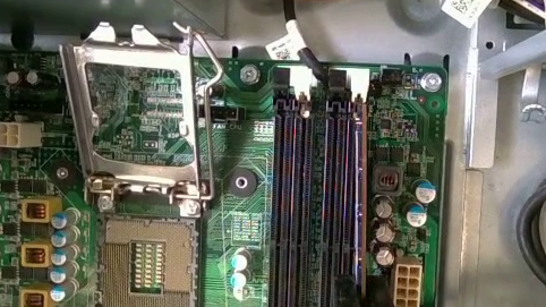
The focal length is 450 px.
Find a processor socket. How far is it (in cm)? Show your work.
Pixel: (148, 265)
Opposite edges: (101, 266), (196, 270)
Apparent size = sqrt((196 - 101)^2 + (270 - 266)^2) = 95 px
Real size: about 4.0 cm
Distance from the camera = focal length * real size / apparent size = 450 * 4.0 / 95 = 18.9 cm
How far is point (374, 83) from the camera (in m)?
0.175
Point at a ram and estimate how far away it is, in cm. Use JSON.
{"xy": [360, 213], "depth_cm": 16.2}
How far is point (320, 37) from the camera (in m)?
0.189
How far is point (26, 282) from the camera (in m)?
0.185
